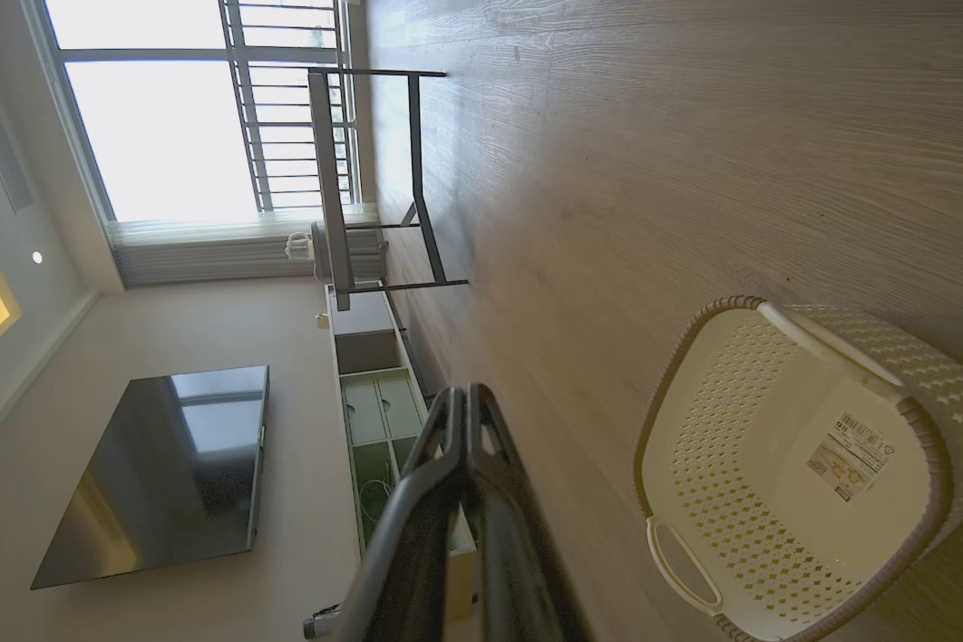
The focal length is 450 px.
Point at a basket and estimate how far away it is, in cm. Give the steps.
Location: (827, 445)
Edges: (684, 599), (900, 330)
Size in the image = sqrt((900 - 684)**2 + (599 - 330)**2) = 345 px
True size ~ 31.7 cm
Depth = focal length * true size / size in the image = 450 * 31.7 / 345 = 41.3 cm
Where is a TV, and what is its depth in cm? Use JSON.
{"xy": [161, 506], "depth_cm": 172.0}
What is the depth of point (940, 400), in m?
0.28
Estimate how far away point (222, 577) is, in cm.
160.6
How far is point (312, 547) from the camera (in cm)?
172.9
